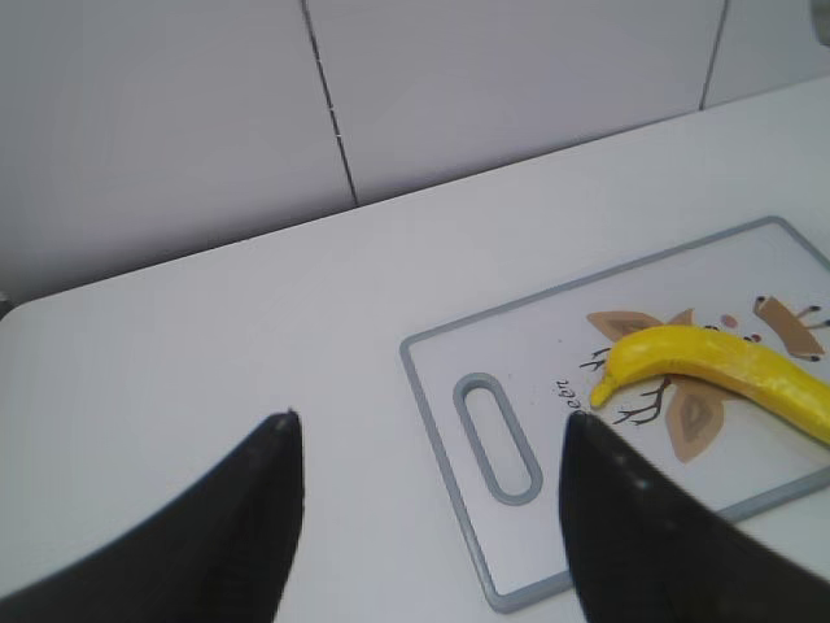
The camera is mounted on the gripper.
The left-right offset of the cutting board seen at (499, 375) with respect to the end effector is 62mm to the right.
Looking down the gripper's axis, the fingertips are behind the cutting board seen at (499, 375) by 362mm.
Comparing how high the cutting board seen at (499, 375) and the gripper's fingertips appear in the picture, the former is higher.
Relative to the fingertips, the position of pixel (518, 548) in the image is lower.
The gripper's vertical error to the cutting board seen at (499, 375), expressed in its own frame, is 173mm down.
